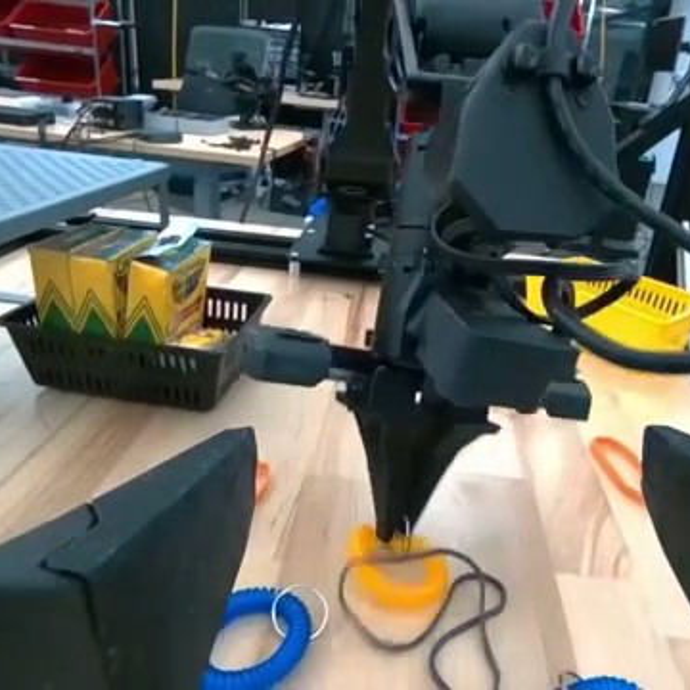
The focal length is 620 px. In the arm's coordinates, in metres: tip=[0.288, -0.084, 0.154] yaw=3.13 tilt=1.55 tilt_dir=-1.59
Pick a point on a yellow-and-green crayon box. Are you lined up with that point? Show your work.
Yellow-and-green crayon box: at (165, 313)
Going straight down, the gripper lands: below the picture
Gap right in the picture ≈ -0.152 m
Gap up in the picture ≈ 0.287 m
Picture right, in the arm's axes = (cos(yaw), sin(yaw)) = (cos(3.13), sin(3.13)) = (-1.000, 0.012)
Picture up, in the arm's axes = (-sin(yaw), cos(yaw)) = (-0.012, -1.000)
Move = gap right * picture right + gap up * picture up = -0.152 * (-1.000, 0.012) + 0.287 * (-0.012, -1.000) = (0.149, -0.289) m
Goal = tip + move = (0.288, -0.084) + (0.149, -0.289) = (0.437, -0.373) m
Length of the move = sqrt(0.149^2 + (-0.289)^2) = 0.325 m
Lined up (within 0.02 m)? 0.325 >= 0.02, so no
